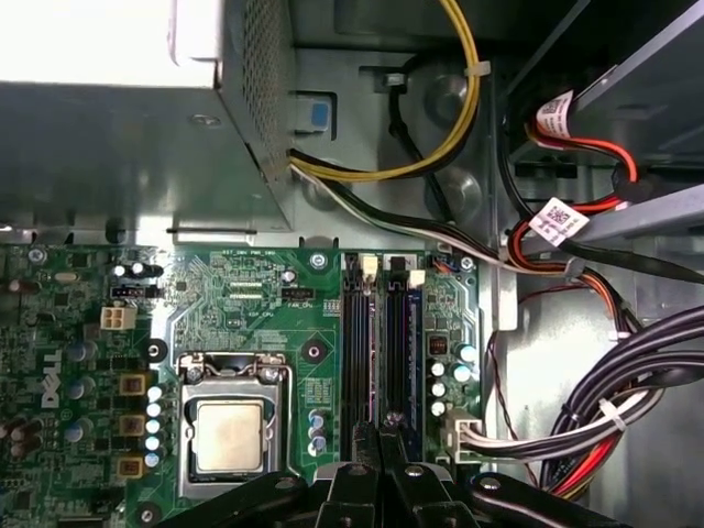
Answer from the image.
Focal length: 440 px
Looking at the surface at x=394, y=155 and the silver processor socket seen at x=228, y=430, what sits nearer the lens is the silver processor socket seen at x=228, y=430.
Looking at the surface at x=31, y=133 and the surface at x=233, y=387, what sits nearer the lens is the surface at x=31, y=133.
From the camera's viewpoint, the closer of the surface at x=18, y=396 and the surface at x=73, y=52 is the surface at x=73, y=52.
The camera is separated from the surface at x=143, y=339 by 20.4 centimetres.
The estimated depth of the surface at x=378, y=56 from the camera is 23.2 centimetres.
